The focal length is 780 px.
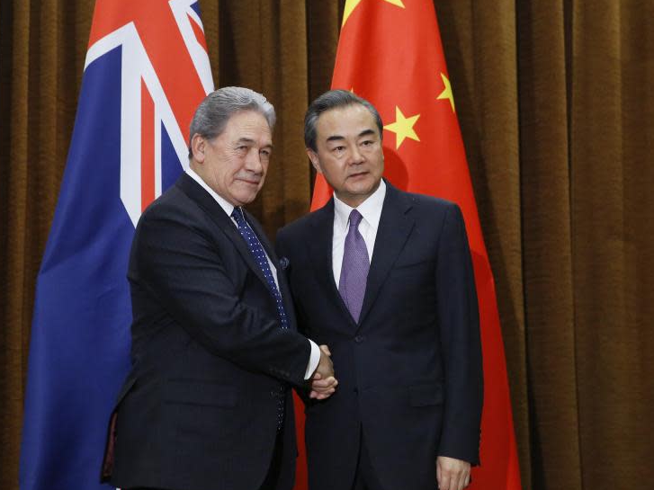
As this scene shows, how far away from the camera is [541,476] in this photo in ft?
9.58

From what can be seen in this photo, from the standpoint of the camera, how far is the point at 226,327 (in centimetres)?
147

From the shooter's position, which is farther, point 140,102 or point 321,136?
point 140,102

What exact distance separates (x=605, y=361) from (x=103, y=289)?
6.06ft

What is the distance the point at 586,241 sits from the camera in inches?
117

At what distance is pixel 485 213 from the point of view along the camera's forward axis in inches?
116

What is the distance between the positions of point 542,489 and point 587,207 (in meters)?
1.07

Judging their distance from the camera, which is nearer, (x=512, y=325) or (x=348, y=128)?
(x=348, y=128)

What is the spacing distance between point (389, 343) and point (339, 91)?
2.19 feet

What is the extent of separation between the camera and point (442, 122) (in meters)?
2.49

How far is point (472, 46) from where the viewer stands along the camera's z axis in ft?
9.82

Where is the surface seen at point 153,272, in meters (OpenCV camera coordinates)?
(-0.35, 0.06, 1.56)

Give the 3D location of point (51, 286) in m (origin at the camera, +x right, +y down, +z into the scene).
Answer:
(-0.75, 0.11, 2.11)

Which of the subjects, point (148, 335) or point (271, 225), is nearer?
point (148, 335)

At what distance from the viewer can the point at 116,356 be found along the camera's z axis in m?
2.16

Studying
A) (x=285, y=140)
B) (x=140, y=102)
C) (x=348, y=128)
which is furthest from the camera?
(x=285, y=140)

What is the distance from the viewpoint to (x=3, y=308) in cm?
265

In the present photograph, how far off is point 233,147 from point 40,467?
40.2 inches

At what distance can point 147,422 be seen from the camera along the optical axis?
1.51 meters

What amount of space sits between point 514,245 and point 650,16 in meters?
1.07

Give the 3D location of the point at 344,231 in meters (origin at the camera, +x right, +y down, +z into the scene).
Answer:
(0.04, -0.03, 1.89)

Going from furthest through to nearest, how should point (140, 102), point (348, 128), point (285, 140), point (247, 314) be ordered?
1. point (285, 140)
2. point (140, 102)
3. point (348, 128)
4. point (247, 314)

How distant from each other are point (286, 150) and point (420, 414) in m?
1.40
